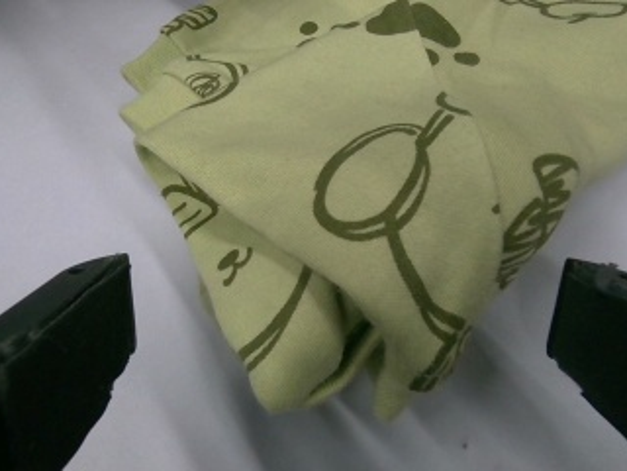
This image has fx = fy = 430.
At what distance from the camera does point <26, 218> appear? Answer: 14.9 cm.
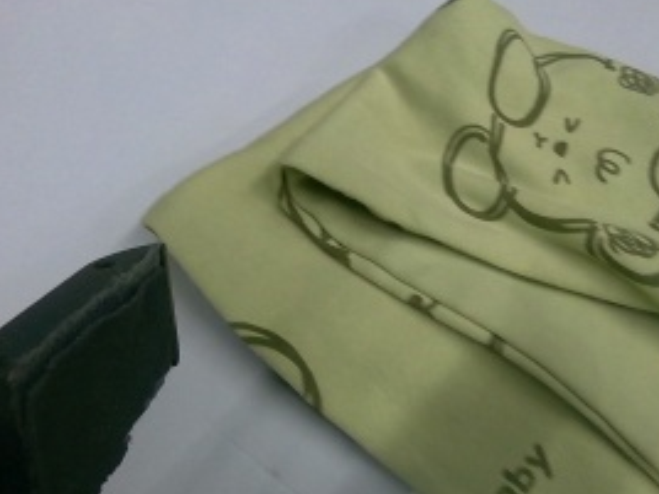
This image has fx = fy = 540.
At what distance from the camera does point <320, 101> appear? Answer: 16.5 cm.
